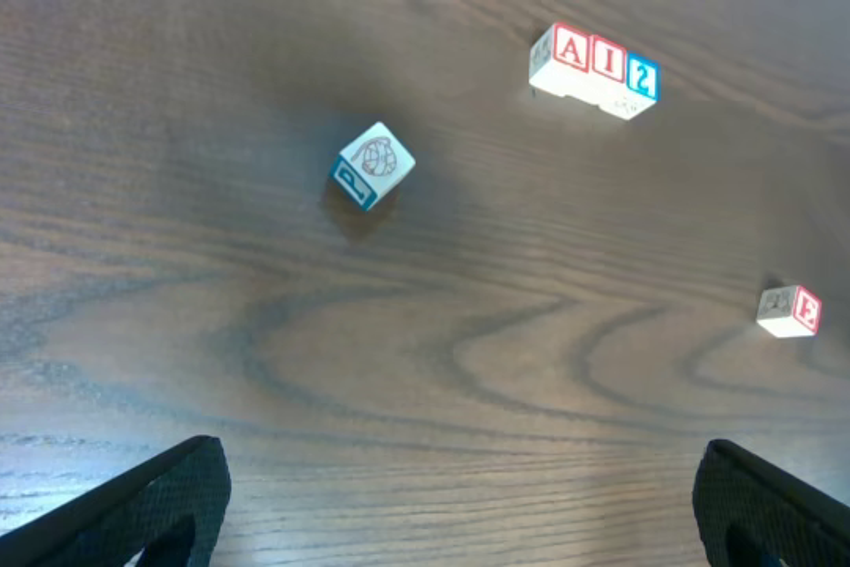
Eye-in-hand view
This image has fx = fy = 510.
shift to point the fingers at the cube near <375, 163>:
0.04 meters left, 0.01 meters up.
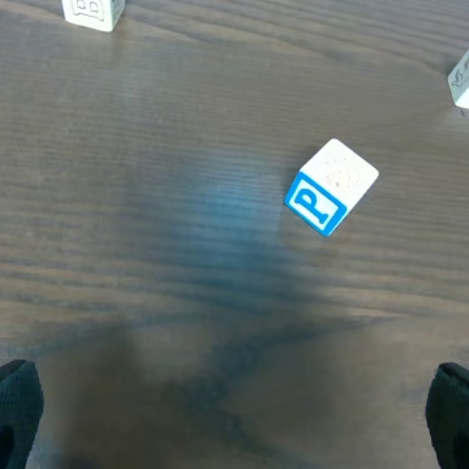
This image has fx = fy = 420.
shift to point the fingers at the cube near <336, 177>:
0.05 meters right, 0.01 meters up.
